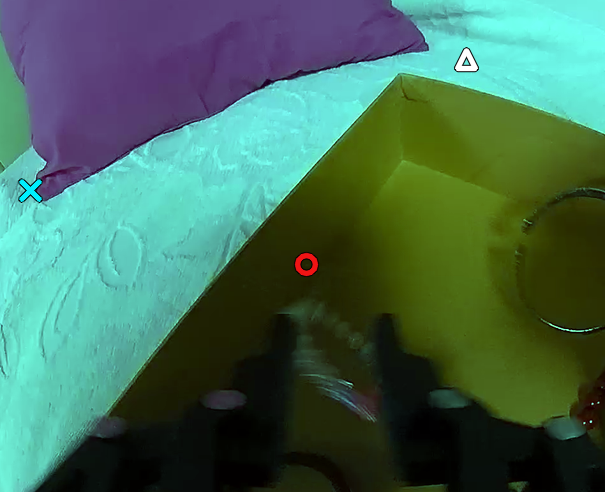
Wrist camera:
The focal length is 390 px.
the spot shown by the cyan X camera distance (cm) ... 29
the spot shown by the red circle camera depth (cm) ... 17
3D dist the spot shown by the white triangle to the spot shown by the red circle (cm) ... 28
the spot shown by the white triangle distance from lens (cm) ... 32
